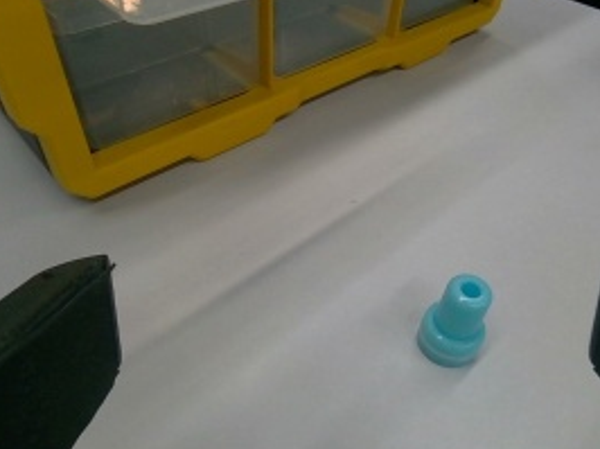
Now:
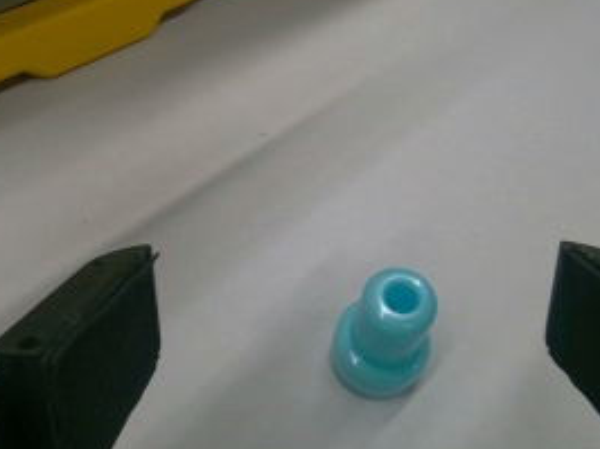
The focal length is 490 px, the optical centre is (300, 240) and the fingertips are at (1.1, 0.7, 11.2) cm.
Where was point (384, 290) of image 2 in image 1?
[460, 286]
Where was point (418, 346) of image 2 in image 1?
[479, 328]
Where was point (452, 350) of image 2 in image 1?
[499, 340]
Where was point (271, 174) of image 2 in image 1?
[363, 228]
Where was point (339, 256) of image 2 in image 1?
[416, 280]
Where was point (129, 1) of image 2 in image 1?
[259, 110]
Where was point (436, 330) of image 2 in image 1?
[489, 322]
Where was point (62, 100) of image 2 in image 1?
[211, 176]
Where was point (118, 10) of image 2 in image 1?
[251, 116]
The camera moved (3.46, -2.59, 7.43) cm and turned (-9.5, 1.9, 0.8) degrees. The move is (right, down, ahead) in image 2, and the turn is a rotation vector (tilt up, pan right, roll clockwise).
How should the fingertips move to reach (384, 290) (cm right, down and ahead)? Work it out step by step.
Match in image 1: (460, 286)
Lens distortion: small
Without the rotation = (460, 286) rotated by (9.5, -1.9, -0.8) degrees = (442, 202)
Disparity in y = 202 - 290 = -88 px
Pixels from centre = 202 - 240 = -38 px
Depth = (focal length × move down - pixels from centre × move ahead) / disparity = (490 × (-2.59) - (-38) × 7.43) / (-88) = (-1269.1 - (-282.34)) / (-88) = -986.76 / (-88) = 11.2 cm
Right of the camera = (x - centre x) × depth / focal length = (384 - 300) × 11.2 / 490 = 1.9 cm
Down from the camera = (y - centre y) × depth / focal length = (290 - 240) × 11.2 / 490 = 1.1 cm
Offset = (right, down, depth) - fingertips = (1.9, 1.1, 11.2) - (1.1, 0.7, 11.2) = (0.8, 0.4, 0.0) cm
Between the fingers? yes
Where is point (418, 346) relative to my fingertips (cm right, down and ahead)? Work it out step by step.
Match in image 1: (479, 328)
Lens distortion: small
Without the rotation = (479, 328) rotated by (9.5, -1.9, -0.8) degrees = (459, 243)
Disparity in y = 243 - 346 = -103 px
Pixels from centre = 243 - 240 = 3 px
Depth = (focal length × move down - pixels from centre × move ahead) / disparity = (490 × (-2.59) - 3 × 7.43) / (-103) = (-1269.1 - 22.29) / (-103) = -1291.39 / (-103) = 12.5 cm
Right of the camera = (x - centre x) × depth / focal length = (418 - 300) × 12.5 / 490 = 3.0 cm
Down from the camera = (y - centre y) × depth / focal length = (346 - 240) × 12.5 / 490 = 2.7 cm
Offset = (right, down, depth) - fingertips = (3.0, 2.7, 12.5) - (1.1, 0.7, 11.2) = (1.9, 2.0, 1.3) cm
Between the fingers? no
